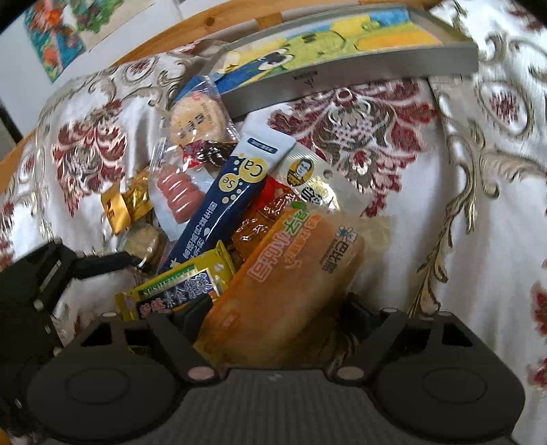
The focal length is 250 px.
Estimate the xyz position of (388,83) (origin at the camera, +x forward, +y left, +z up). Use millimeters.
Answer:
(202, -111, 137)

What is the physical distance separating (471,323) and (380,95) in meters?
0.20

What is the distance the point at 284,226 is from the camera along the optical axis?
12.6 cm

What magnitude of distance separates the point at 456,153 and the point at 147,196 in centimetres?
27.9

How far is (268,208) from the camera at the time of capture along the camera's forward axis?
0.657 ft

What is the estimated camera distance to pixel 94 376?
0.04 meters

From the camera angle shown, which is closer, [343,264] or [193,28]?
[343,264]

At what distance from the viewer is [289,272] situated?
0.370 ft

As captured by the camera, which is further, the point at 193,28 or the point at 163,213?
the point at 193,28

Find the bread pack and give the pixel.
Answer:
(287, 284)

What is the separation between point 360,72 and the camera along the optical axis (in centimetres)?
20.1

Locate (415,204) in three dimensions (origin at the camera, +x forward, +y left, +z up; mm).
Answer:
(165, -103, 14)

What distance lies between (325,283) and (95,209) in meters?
0.29

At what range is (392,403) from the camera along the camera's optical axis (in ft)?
0.13

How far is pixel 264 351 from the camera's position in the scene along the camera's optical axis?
0.10 metres

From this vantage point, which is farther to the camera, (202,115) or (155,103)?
(155,103)

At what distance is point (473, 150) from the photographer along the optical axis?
0.14 meters

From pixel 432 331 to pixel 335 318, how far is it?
0.183ft
